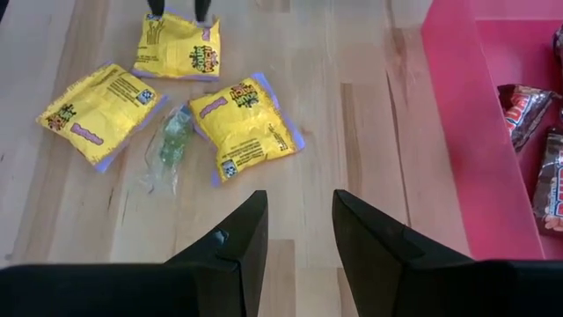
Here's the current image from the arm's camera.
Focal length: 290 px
Q: Taking the spot at (346, 168) as the closer one, how much farther is the spot at (360, 30)? Tell me briefly.
A: Close to 4.5 centimetres.
Q: Compare the spot at (345, 293) with the spot at (394, 26): which one is closer to the camera? Tell me briefly.
A: The spot at (345, 293), by the look of it.
Q: What depth does the camera see the spot at (25, 175) at? Answer in a sentence.
A: I'd say 22.2 centimetres.
Q: depth from camera for the spot at (431, 45)
Tell me briefly.
A: 25.9 centimetres.
Q: How far does the spot at (397, 130) lie from the point of view of this shot? Answer in a sentence.
A: That's 24.4 centimetres.
